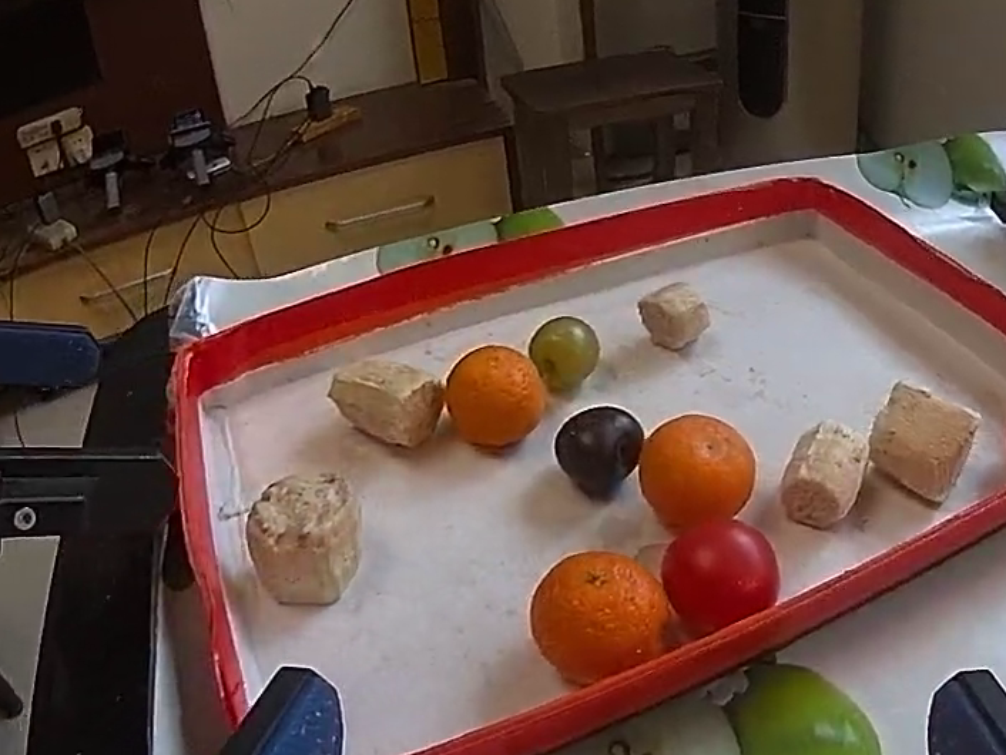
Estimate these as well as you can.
1. how far away is the red-rimmed tray from the camera in this shot
Give it in inches.
About 14.5 inches.
2. Let's figure out how wide the tomato seen at (721, 570) is. Give it in inches.
About 1.2 inches.
